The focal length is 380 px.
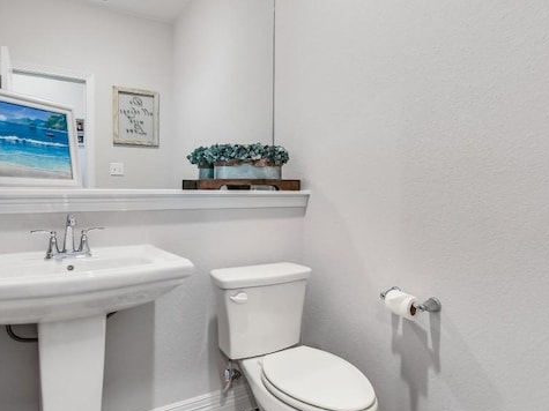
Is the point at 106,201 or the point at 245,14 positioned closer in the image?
the point at 106,201

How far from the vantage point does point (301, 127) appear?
6.29ft

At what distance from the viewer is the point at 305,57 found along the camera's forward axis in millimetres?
1874

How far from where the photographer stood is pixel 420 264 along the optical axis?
4.60 feet

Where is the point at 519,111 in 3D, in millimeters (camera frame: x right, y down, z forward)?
(707, -274, 1125)

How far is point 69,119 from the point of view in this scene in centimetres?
155

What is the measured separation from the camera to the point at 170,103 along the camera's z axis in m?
1.88

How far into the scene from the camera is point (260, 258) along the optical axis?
6.00ft

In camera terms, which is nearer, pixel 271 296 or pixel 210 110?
pixel 271 296

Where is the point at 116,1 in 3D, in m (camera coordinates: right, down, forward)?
(-0.74, -0.95, 1.70)

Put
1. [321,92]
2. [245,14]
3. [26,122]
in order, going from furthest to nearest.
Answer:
[245,14]
[321,92]
[26,122]

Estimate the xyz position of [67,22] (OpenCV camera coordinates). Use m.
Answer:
(-0.91, -0.80, 1.59)

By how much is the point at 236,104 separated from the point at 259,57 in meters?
0.30

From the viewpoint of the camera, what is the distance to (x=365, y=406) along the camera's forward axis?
3.89 ft

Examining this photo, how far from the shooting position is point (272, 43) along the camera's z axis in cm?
209

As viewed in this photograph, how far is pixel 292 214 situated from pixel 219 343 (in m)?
0.70

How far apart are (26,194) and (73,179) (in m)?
0.31

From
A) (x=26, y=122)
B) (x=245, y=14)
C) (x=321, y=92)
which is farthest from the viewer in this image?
(x=245, y=14)

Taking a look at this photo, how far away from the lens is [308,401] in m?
1.19

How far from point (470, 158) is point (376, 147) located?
1.25 ft

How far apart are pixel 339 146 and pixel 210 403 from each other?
129 cm

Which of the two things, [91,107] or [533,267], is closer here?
[533,267]

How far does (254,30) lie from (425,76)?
1.15m
